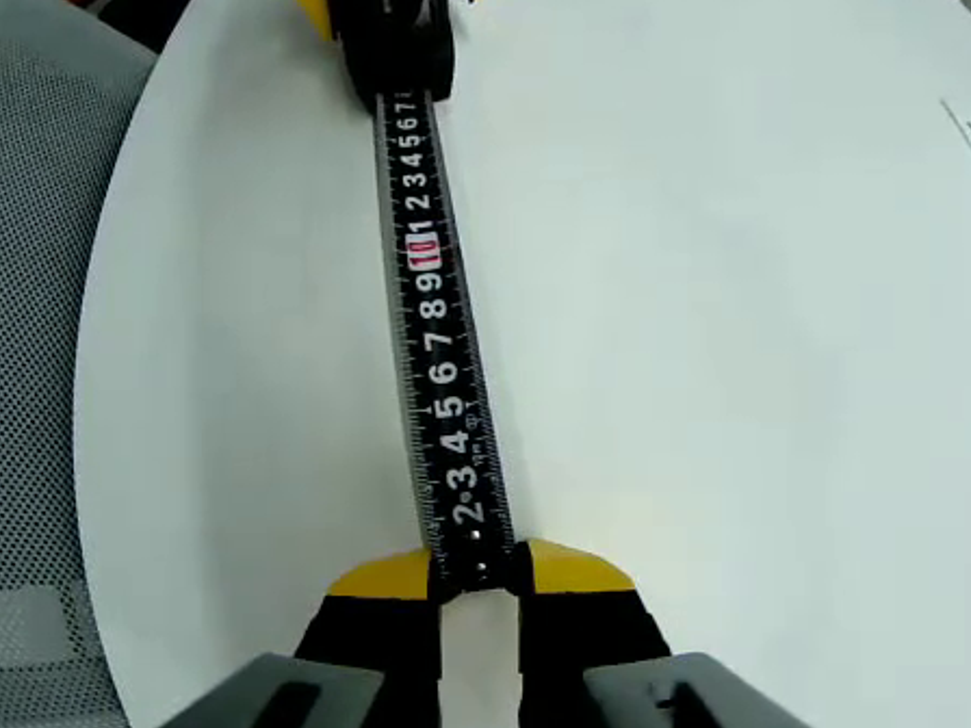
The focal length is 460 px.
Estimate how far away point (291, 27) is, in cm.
21.2
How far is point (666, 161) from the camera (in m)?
0.164
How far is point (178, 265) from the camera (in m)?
0.164
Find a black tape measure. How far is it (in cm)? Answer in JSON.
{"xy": [451, 447], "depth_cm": 12.4}
